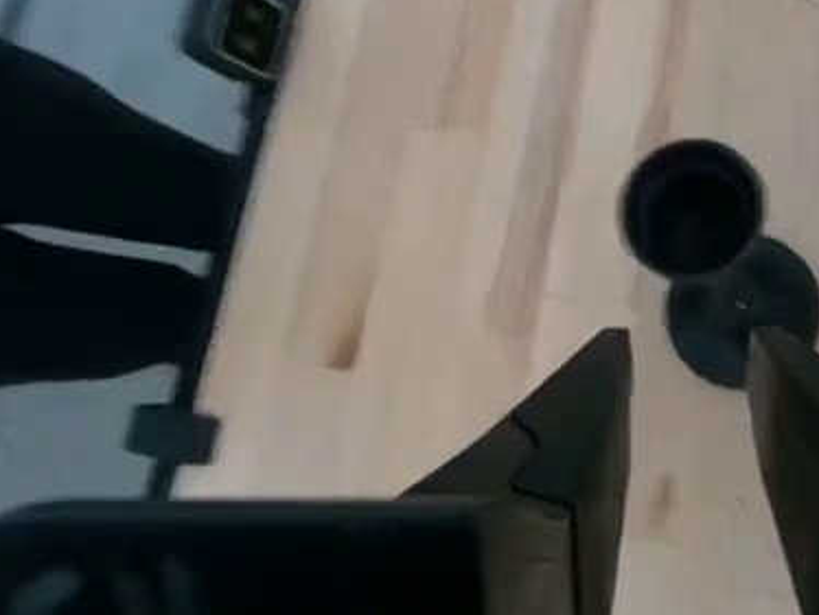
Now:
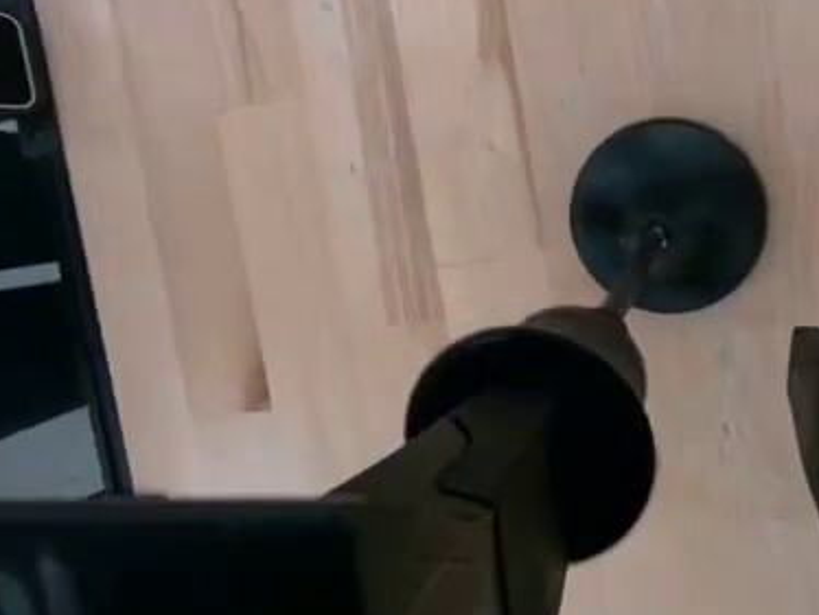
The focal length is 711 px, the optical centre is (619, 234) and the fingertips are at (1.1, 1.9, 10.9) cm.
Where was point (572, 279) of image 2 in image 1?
[648, 339]
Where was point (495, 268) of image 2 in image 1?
[590, 311]
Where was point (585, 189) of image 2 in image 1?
[687, 271]
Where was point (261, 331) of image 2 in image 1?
[371, 305]
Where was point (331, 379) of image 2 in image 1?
[417, 360]
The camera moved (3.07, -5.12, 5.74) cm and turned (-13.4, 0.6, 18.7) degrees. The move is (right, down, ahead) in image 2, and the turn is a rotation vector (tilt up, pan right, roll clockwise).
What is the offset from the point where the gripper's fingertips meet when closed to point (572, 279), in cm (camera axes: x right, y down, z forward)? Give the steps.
Same point in image 1: (648, 339)
Lens distortion: small
Corrected for the turn = (648, 339) rotated by (13.4, -0.6, -18.7) degrees = (646, 161)
Parallax in y = 161 − 279 = -118 px
Pixels from centre = 161 − 234 = -73 px
Depth = (focal length × move down − pixels from centre × move ahead) ÷ parallax = (711 × (-5.12) − (-73) × 5.74) ÷ (-118) = (-3640.32 − (-419.02)) ÷ (-118) = -3221.3 ÷ (-118) = 27.3 cm
Right of the camera = (x − centre x) × depth ÷ focal length = (572 − 619) × 27.3 ÷ 711 = -1.8 cm
Down from the camera = (y − centre y) × depth ÷ focal length = (279 − 234) × 27.3 ÷ 711 = 1.7 cm
Offset = (right, down, depth) − fingertips = (-1.8, 1.7, 27.3) − (1.1, 1.9, 10.9) = (-2.9, -0.2, 16.4) cm
Would the fingertips close on that exact spot? no
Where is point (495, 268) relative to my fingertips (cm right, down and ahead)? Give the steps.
Same point in image 1: (590, 311)
Lens distortion: small
Corrected for the turn = (590, 311) rotated by (13.4, -0.6, -18.7) degrees = (582, 153)
Parallax in y = 153 − 268 = -115 px
Pixels from centre = 153 − 234 = -81 px
Depth = (focal length × move down − pixels from centre × move ahead) ÷ parallax = (711 × (-5.12) − (-81) × 5.74) ÷ (-115) = (-3640.32 − (-464.94)) ÷ (-115) = -3175.38 ÷ (-115) = 27.6 cm
Right of the camera = (x − centre x) × depth ÷ focal length = (495 − 619) × 27.6 ÷ 711 = -4.8 cm
Down from the camera = (y − centre y) × depth ÷ focal length = (268 − 234) × 27.6 ÷ 711 = 1.3 cm
Offset = (right, down, depth) − fingertips = (-4.8, 1.3, 27.6) − (1.1, 1.9, 10.9) = (-5.9, -0.6, 16.7) cm
Would the fingertips close on that exact spot? no
